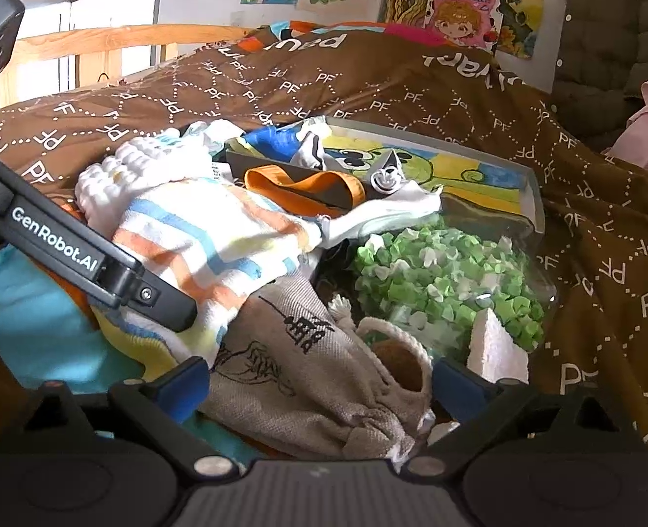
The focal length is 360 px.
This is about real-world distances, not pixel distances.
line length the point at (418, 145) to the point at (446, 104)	0.14 m.
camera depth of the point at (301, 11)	1.10 m.
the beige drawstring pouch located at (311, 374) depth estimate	0.15 m.
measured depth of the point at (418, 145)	0.54 m.
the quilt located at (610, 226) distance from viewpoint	0.33 m.
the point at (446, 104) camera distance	0.59 m.
